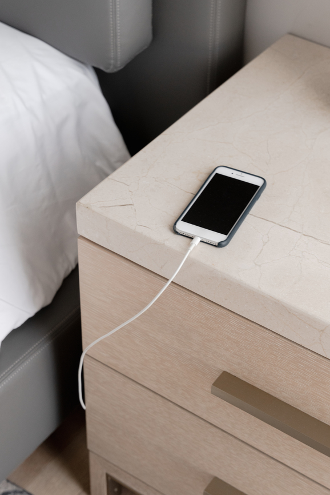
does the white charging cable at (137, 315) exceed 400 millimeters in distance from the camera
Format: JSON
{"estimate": true}
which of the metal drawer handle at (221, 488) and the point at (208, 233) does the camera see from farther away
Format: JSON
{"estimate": "metal drawer handle at (221, 488)"}
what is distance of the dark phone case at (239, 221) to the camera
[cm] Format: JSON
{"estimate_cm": 93.8}
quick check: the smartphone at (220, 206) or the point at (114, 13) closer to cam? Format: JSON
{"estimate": "smartphone at (220, 206)"}
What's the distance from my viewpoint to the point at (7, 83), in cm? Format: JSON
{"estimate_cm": 125.7}
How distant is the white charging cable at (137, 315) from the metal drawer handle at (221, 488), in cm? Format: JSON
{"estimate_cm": 35.8}
